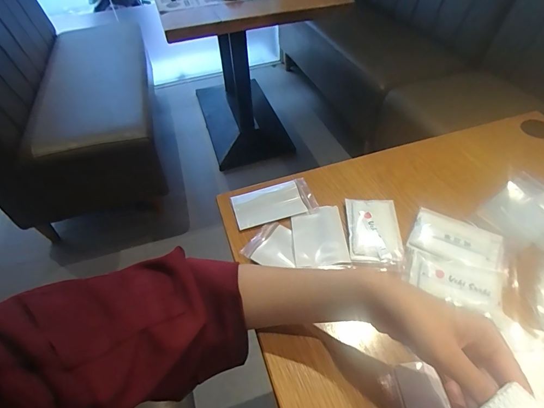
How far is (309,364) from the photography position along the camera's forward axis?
343mm

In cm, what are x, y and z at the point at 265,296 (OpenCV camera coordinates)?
(-0.6, 9.0, 32.4)

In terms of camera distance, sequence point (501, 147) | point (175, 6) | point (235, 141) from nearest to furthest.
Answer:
point (501, 147), point (175, 6), point (235, 141)

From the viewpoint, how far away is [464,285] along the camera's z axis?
0.367 metres

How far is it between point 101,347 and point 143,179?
1133 millimetres

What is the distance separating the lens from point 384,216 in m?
0.440

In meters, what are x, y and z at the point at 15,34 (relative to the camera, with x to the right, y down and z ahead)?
(-1.168, -0.772, 1.509)

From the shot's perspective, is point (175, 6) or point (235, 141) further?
point (235, 141)

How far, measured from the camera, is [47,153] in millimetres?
1152

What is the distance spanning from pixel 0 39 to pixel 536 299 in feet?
6.717

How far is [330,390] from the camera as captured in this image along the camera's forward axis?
322mm

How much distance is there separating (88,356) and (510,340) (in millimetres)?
381

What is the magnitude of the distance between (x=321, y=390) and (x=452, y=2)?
5.986 feet

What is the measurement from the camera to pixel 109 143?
1202 mm

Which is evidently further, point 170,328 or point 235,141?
point 235,141

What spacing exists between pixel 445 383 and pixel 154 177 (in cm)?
123.2

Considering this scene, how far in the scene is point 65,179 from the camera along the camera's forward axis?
3.935 ft

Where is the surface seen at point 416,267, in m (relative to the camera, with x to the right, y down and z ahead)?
(0.171, 0.075, 0.392)

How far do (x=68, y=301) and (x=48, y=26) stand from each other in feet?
6.305

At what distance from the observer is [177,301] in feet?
1.061

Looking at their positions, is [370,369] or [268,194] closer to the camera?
[370,369]

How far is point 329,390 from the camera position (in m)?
0.322

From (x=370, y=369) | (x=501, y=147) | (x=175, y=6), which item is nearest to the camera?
(x=370, y=369)
